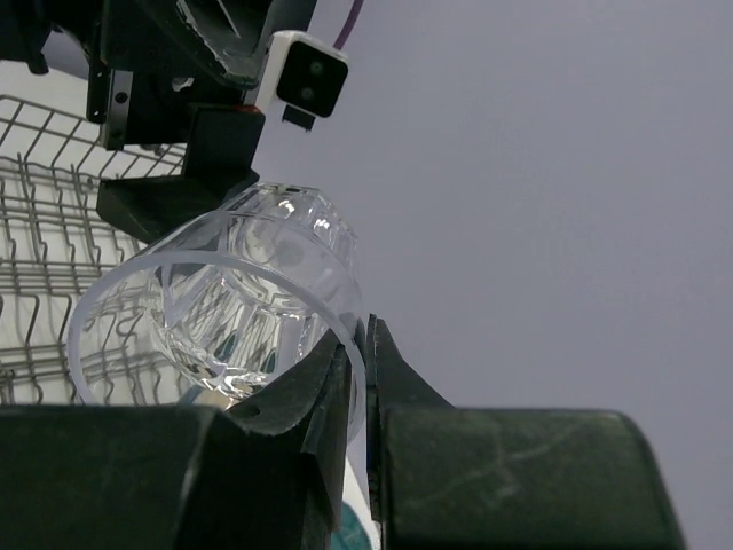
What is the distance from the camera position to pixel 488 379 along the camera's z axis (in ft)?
1.937

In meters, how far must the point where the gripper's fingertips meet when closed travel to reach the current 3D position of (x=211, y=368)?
0.062

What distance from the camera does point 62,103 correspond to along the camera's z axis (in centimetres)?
65.0

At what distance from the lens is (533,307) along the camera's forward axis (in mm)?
562

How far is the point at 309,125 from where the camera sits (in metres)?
0.318

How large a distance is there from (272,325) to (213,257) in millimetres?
65

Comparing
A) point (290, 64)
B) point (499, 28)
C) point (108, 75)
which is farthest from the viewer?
point (499, 28)

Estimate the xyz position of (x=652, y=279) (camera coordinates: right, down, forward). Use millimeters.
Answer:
(303, 7, 490)

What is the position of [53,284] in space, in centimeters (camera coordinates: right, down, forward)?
(-36.3, 1.4, 50.3)

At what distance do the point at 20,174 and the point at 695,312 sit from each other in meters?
0.784

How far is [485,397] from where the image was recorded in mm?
593

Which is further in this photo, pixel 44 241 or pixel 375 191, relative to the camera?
pixel 375 191

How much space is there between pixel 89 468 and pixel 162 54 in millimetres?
233

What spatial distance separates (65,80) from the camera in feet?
2.230

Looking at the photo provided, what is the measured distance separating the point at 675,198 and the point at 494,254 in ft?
0.682

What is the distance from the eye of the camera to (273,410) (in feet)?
0.244

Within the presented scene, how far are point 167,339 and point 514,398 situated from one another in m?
0.500

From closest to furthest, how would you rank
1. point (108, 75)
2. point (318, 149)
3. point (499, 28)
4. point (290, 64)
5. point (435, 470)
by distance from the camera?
point (435, 470)
point (108, 75)
point (290, 64)
point (499, 28)
point (318, 149)

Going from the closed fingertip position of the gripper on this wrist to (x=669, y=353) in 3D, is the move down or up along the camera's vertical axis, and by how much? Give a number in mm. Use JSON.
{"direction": "down", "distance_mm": 69}

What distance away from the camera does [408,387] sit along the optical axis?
0.288ft

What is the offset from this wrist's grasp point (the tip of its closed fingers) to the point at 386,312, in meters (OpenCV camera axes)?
(0.022, 0.041, 0.528)

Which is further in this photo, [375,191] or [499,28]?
[375,191]

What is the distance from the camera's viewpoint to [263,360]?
176mm

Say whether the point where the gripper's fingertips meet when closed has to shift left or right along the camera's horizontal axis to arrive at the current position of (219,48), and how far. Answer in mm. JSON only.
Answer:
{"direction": "left", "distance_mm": 52}

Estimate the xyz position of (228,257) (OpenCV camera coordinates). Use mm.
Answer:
(-40, -4, 123)

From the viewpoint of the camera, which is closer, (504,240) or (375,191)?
(504,240)

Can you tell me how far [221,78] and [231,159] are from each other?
0.445 feet
